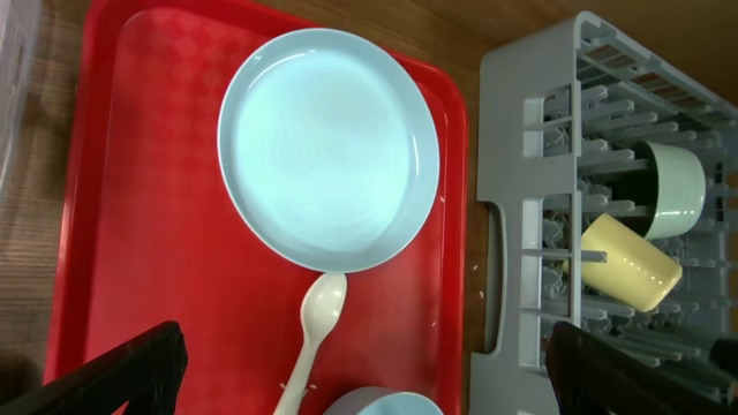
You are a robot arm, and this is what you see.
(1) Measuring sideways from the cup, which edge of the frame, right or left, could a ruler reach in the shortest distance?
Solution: right
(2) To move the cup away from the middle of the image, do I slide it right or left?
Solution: right
